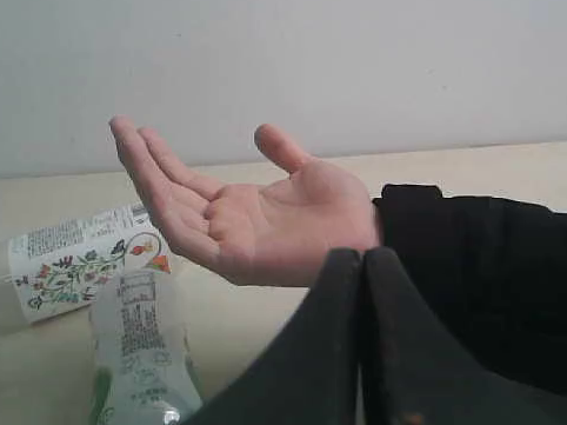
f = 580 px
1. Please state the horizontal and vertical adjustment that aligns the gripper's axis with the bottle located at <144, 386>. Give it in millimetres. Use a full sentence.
The sideways and vertical offset from the gripper's axis to the bottle located at <144, 386> is 112mm to the left and 165mm down.
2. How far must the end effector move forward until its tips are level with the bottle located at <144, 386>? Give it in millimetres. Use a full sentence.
Ignoring sideways offset, the bottle located at <144, 386> is ahead of the fingertips along the gripper's pointing direction by 143mm.
